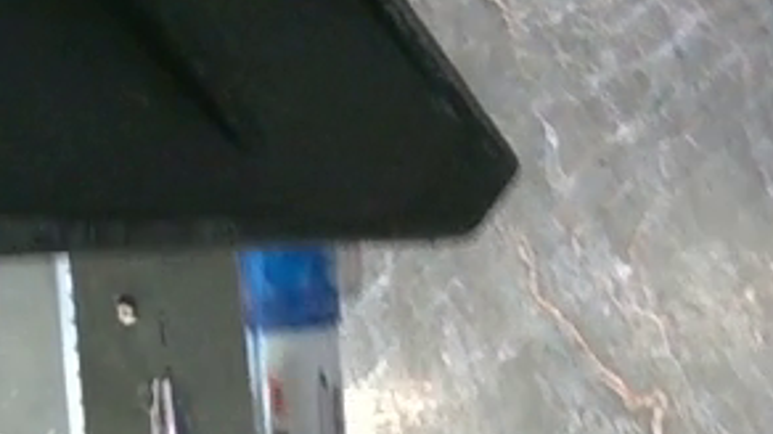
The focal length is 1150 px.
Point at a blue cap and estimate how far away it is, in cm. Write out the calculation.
Pixel: (292, 303)
Edges: (245, 293), (337, 285)
Apparent size = √((337 − 245)² + (293 − 285)²) = 92 px
Physical size ≈ 1.1 cm
Distance = focal length × physical size ÷ apparent size = 1150 × 1.1 ÷ 92 = 13.8 cm
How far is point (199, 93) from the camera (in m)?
0.113
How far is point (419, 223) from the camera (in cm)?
13.3
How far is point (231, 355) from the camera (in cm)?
38.8
